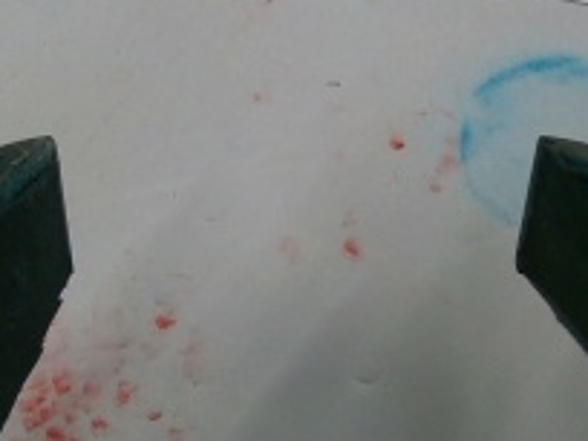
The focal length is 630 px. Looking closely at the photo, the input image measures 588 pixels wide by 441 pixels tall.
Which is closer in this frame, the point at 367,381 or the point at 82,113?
the point at 367,381

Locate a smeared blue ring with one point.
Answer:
(577, 131)

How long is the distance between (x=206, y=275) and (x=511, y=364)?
68 mm

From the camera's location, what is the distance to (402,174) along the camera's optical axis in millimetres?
147

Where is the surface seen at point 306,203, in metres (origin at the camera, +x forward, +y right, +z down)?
(0.149, 0.003, -0.004)

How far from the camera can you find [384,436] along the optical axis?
0.12 m

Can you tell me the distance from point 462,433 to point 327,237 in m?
0.05

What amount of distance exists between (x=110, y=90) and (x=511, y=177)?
0.12m

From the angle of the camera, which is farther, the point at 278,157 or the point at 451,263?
the point at 278,157

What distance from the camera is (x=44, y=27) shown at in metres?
0.21

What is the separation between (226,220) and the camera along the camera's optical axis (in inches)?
5.99

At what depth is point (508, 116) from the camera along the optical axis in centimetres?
14.8

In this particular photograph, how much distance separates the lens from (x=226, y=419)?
12.8 cm

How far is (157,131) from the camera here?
0.564ft

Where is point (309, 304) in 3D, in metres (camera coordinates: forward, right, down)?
(0.137, 0.003, 0.018)

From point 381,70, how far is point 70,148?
0.294ft

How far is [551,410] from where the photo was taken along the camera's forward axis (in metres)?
0.12

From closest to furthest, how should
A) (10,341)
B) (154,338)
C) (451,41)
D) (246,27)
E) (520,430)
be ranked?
(10,341)
(520,430)
(154,338)
(451,41)
(246,27)
